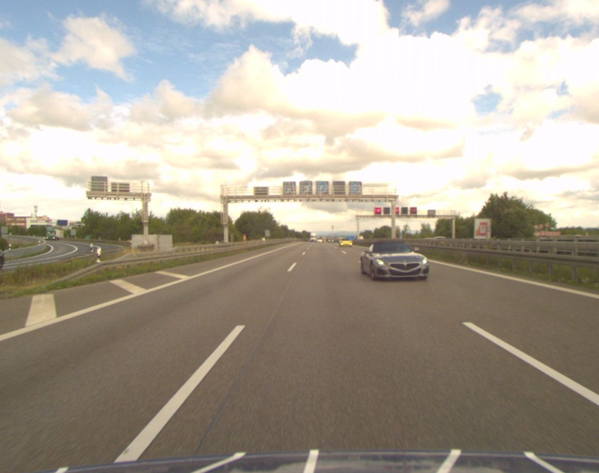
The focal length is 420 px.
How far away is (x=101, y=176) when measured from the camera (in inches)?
1712

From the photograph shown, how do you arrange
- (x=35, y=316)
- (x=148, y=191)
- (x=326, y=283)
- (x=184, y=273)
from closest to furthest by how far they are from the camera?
(x=35, y=316), (x=326, y=283), (x=184, y=273), (x=148, y=191)

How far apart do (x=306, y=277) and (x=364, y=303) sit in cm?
668

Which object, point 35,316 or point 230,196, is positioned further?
point 230,196

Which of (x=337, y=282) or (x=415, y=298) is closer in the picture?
(x=415, y=298)

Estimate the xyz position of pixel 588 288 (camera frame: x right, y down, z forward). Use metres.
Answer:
(8.05, 1.44, 11.31)

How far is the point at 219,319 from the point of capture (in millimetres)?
8676

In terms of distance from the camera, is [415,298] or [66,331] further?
[415,298]

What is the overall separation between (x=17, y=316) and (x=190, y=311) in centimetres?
416

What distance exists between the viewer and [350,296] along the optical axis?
11.4 meters

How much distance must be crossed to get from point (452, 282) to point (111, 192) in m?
38.0

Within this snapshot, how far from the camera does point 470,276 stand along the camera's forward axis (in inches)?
616

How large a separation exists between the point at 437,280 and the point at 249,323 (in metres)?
8.61

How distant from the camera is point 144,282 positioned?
1726cm

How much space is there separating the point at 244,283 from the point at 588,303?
10.5 meters

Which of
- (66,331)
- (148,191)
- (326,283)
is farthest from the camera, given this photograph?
(148,191)

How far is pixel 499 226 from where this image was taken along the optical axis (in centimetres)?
7425

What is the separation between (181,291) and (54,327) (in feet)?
17.6

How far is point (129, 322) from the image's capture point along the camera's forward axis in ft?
28.6

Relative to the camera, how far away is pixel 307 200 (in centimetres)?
4869

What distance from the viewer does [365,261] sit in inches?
652

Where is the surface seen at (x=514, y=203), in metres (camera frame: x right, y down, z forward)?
(37.67, -5.79, 71.83)

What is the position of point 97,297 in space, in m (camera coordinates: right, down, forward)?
(-6.20, 1.87, 13.14)
